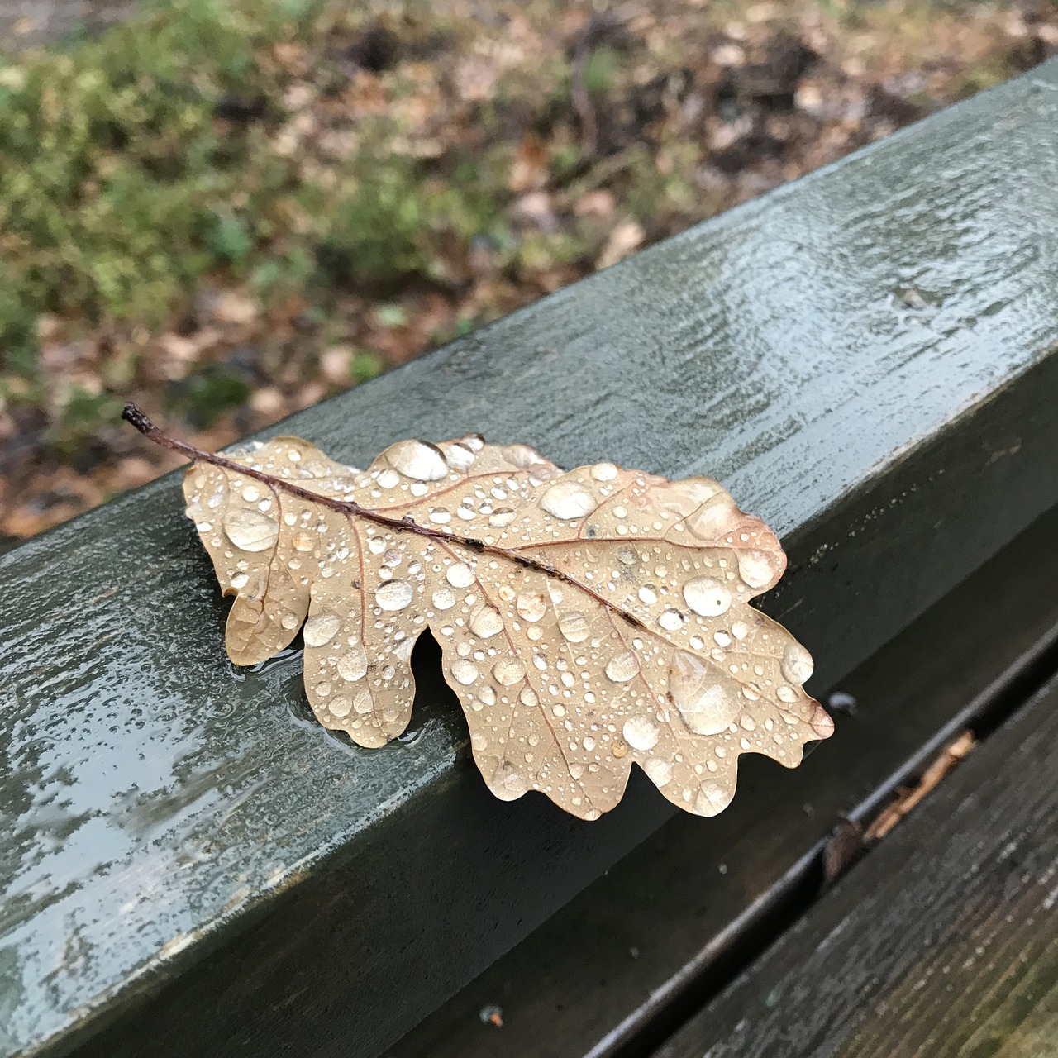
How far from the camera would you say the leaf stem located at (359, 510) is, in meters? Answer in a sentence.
Looking through the camera, the leaf stem located at (359, 510) is about 0.166 meters away.
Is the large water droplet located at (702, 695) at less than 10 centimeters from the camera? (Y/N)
N
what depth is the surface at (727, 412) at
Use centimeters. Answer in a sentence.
Relative to the camera, the surface at (727, 412) sits at a depth of 19.1 centimeters.
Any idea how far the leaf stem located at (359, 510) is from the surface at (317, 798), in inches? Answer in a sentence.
Taking depth into account, the leaf stem located at (359, 510) and the surface at (317, 798) are 1.6 inches apart.
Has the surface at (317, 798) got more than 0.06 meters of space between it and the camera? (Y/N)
Y
